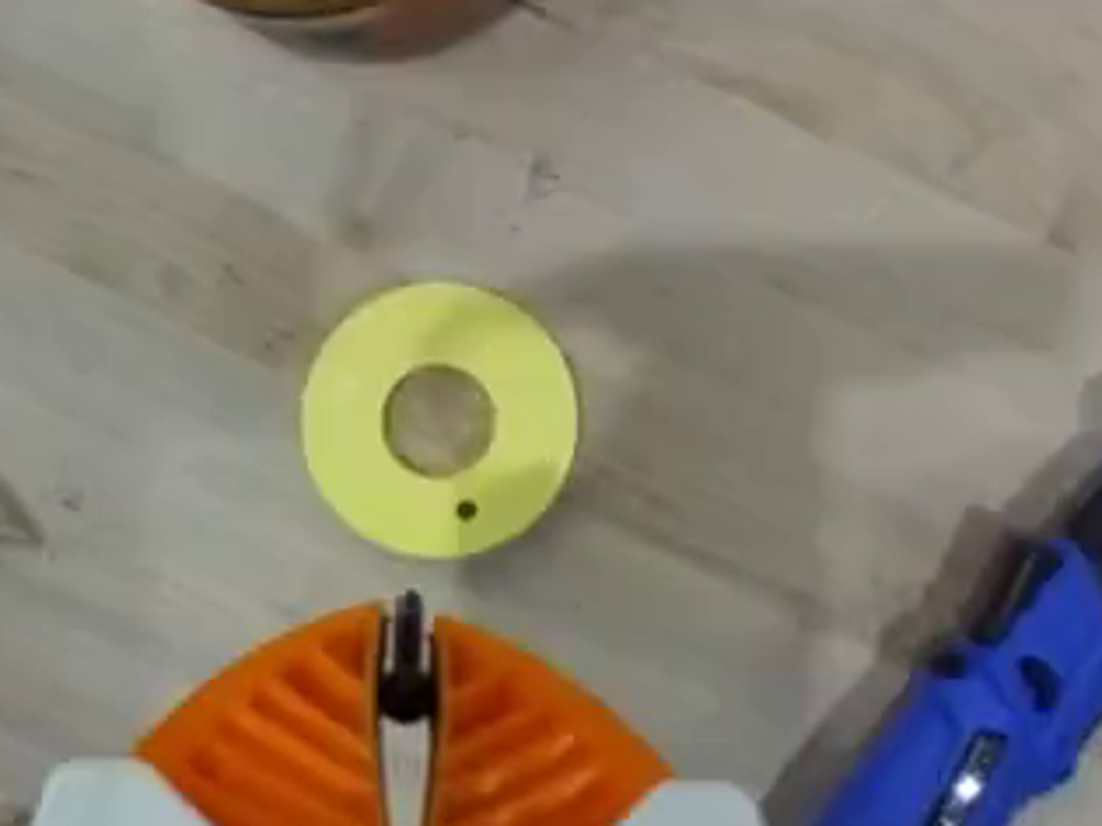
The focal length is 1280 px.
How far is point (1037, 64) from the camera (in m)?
0.384
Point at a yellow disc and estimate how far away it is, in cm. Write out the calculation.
Location: (432, 323)
Edge pixels: (302, 421), (575, 421)
Span in the image = 575 - 302 = 273 px
Physical span ~ 8.7 cm
Distance = focal length * physical span / span in the image = 1280 * 8.7 / 273 = 40.8 cm
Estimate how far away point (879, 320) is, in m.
0.404
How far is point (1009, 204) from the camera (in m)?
0.393
